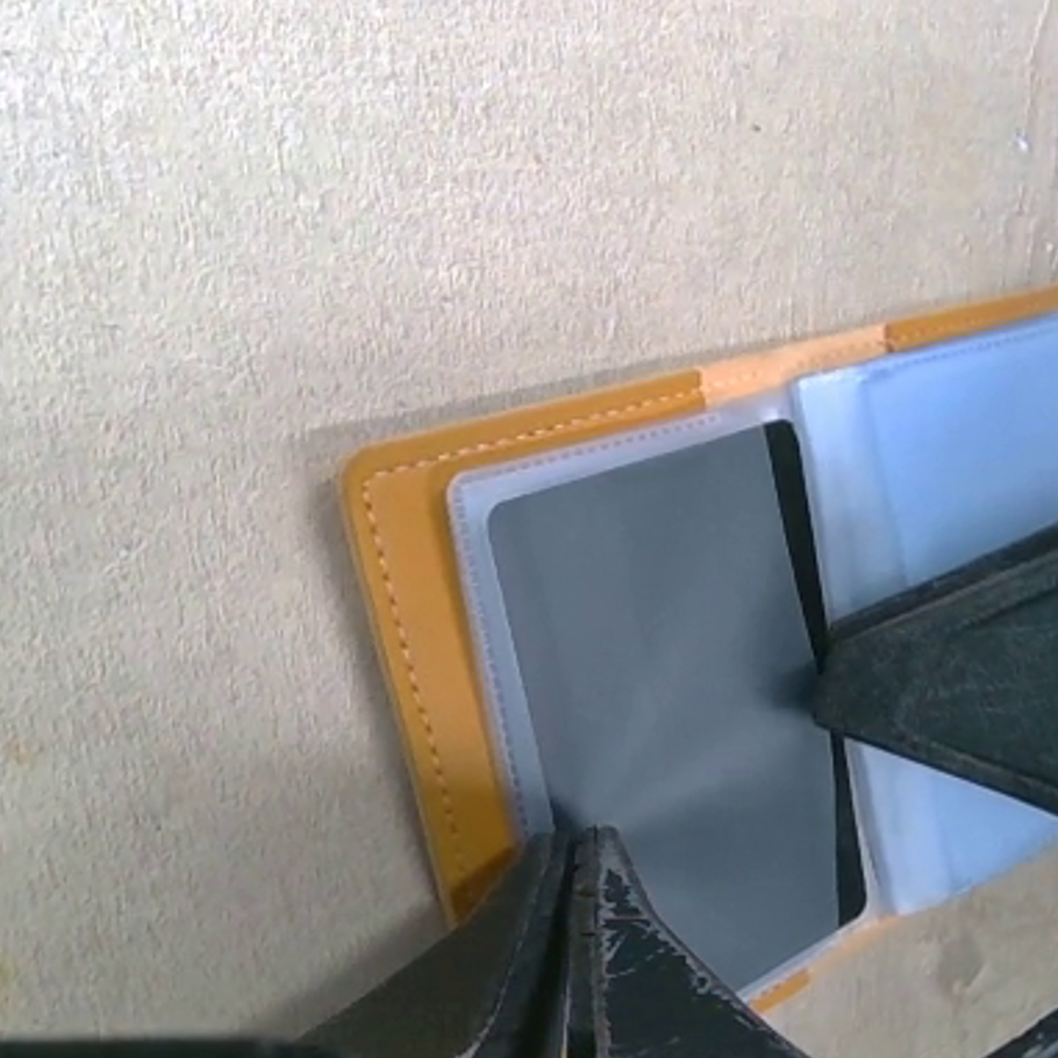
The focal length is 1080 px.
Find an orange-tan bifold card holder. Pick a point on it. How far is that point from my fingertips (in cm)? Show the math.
Where the fingertips would meet: at (570, 855), depth ≈ 14.8 cm
Orange-tan bifold card holder: at (606, 573), depth ≈ 15.2 cm
Ahead = object depth - fingertip depth = 15.2 - 14.8 = 0.4 cm
Right of the fingertips ≈ 0.5 cm
Down from the fingertips ≈ -3.9 cm
Straight-line distance = sqrt(ahead^2 + right^2 + down^2) = sqrt(0.4^2 + 0.5^2 + (-3.9)^2) = 4.0 cm
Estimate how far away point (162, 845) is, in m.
0.127
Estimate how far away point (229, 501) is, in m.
0.128
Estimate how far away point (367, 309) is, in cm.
13.6
